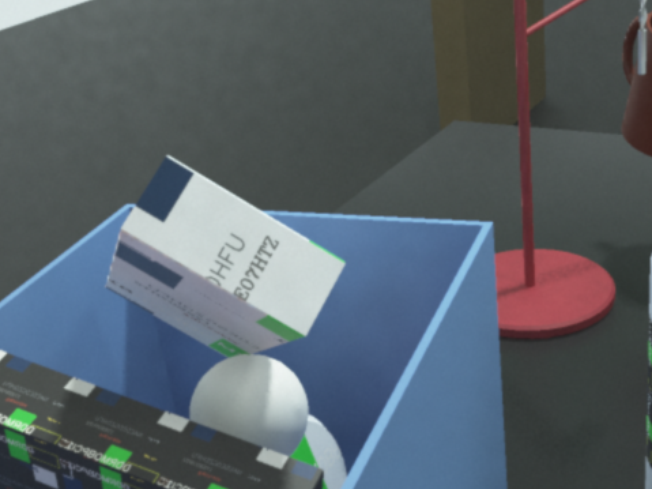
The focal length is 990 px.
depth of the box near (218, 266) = 42 centimetres.
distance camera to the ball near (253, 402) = 53 centimetres.
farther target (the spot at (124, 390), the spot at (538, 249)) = The spot at (538, 249).
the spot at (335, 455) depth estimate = 63 centimetres.
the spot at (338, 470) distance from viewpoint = 63 centimetres.
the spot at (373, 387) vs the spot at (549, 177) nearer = The spot at (373, 387).
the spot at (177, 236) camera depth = 42 centimetres.
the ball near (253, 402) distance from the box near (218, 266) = 13 centimetres.
